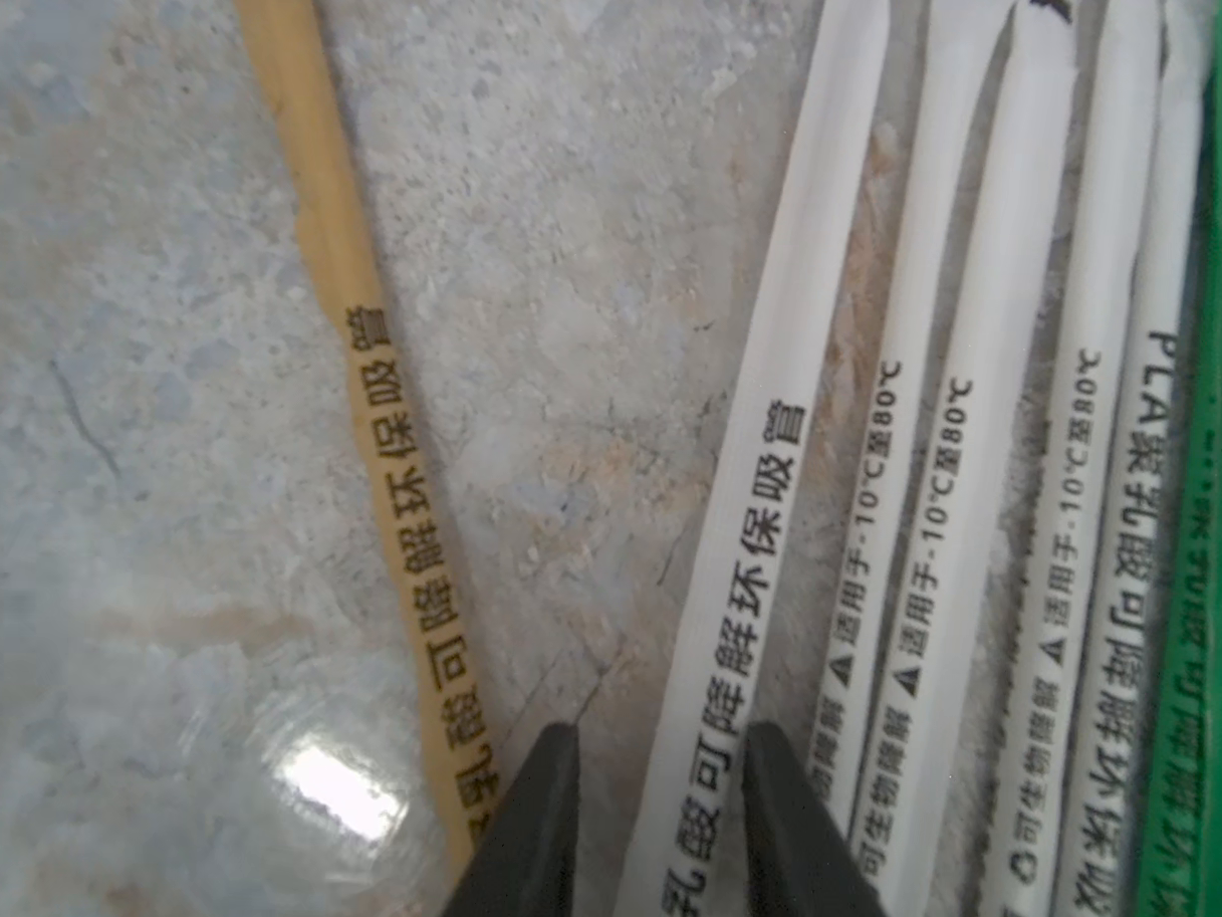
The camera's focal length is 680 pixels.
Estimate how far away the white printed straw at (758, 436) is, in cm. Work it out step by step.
Real size ≈ 1.2 cm
Endpoints: (726, 429), (804, 447)
Apparent size = sqrt((804 - 726)^2 + (447 - 429)^2) = 80 px
Depth = focal length * real size / apparent size = 680 * 1.2 / 80 = 10.2 cm
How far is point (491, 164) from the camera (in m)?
0.11
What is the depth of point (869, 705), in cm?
10.0
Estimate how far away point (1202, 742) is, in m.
0.10
